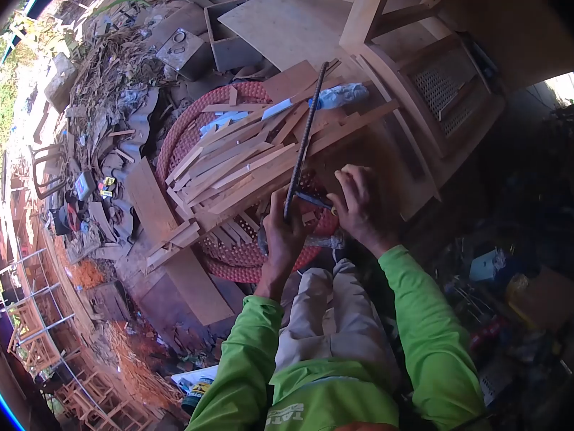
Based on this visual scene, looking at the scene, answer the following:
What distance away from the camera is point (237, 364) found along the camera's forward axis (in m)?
0.299

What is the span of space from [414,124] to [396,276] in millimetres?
452

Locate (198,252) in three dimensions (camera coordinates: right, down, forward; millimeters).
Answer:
(-277, 117, 651)

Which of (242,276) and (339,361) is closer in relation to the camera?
(339,361)

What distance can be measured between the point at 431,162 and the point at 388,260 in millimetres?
371

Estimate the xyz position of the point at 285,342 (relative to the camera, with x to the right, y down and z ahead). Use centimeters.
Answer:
(-0.2, 38.6, 59.4)

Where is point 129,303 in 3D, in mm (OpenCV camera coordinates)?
(-1460, 821, 1549)

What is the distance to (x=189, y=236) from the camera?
51.2 cm

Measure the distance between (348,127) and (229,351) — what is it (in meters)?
0.497

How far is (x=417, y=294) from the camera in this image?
318 mm

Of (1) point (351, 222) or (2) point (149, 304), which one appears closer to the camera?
(1) point (351, 222)

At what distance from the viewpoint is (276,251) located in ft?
1.321

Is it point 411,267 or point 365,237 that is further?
point 365,237

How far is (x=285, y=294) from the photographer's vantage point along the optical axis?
124.8 cm

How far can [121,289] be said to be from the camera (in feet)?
4.949

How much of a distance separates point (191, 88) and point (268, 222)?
49.85 inches

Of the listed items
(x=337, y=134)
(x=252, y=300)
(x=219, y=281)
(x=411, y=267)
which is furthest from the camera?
(x=219, y=281)

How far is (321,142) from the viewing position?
1.425ft

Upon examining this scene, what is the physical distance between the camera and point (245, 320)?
0.373 m

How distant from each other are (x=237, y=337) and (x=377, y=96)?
68.7 cm

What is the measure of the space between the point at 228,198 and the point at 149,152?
104.7 cm

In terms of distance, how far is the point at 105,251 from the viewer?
1491 millimetres

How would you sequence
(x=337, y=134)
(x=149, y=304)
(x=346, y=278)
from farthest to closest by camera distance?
(x=149, y=304) > (x=346, y=278) > (x=337, y=134)
